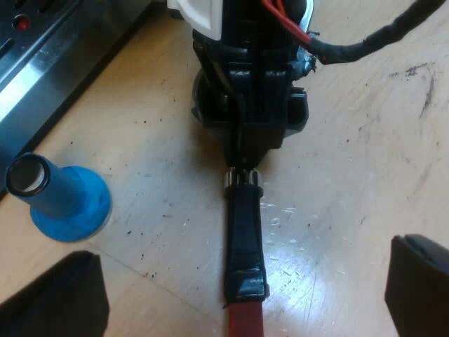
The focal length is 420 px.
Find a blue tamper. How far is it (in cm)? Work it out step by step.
Position in the image: (66, 204)
Opposite edges: (46, 235), (65, 166)
Size in pixels = √((65 - 46)² + (235 - 166)²) = 72 px
True size ≈ 4.5 cm
Distance from the camera = focal length × true size / size in pixels = 420 × 4.5 / 72 = 26.2 cm
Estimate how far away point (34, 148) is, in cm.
29.8
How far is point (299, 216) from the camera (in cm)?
28.7
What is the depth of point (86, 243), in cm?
28.0
